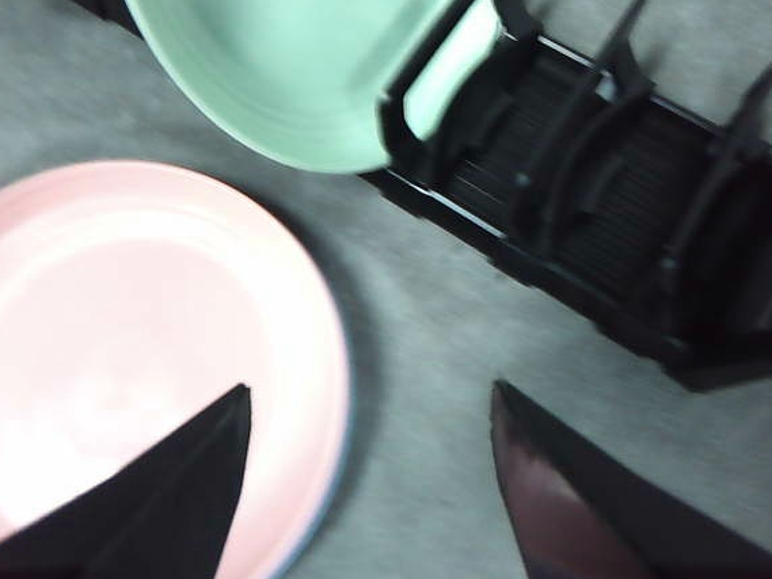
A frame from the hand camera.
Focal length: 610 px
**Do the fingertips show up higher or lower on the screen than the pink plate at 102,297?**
lower

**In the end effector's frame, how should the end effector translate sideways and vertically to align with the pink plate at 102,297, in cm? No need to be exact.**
left by 13 cm / down by 5 cm

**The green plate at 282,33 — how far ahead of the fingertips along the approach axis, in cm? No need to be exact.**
approximately 18 cm

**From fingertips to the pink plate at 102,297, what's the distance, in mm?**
approximately 211 mm

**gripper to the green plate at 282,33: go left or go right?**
left

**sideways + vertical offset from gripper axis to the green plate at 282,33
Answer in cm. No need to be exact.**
left by 4 cm / up by 7 cm

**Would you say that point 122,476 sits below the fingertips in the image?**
yes

